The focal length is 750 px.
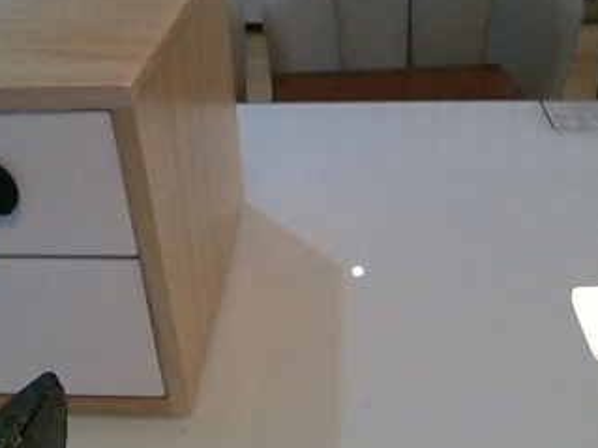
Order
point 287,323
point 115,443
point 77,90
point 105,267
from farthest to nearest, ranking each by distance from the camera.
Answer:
point 287,323 > point 115,443 > point 105,267 > point 77,90

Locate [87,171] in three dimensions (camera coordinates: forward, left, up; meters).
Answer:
(0.355, 0.100, 0.025)

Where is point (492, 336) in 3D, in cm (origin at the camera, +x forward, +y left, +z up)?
(51.8, -13.5, -7.9)

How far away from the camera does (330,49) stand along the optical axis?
1181 mm

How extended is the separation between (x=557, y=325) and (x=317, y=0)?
0.769m

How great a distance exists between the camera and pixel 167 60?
39.0cm

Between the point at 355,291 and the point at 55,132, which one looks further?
the point at 355,291

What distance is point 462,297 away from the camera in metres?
0.556

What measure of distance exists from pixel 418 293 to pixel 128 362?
0.769 ft

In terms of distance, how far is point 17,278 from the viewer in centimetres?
39.1

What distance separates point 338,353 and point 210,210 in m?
0.130

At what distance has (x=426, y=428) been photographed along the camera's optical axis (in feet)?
1.470

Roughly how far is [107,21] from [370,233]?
0.973 ft

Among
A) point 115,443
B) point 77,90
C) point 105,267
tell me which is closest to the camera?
point 77,90

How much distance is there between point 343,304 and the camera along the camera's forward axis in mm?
550

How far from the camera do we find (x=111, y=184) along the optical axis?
357 mm

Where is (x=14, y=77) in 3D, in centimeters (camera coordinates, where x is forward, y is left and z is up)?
(34.6, 13.1, 6.7)

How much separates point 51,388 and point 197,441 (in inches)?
14.10

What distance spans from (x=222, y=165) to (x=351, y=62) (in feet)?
2.291

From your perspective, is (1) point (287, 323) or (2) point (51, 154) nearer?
(2) point (51, 154)

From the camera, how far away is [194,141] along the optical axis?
44.9 centimetres

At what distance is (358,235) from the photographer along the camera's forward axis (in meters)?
0.627

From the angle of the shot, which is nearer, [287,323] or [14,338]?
[14,338]
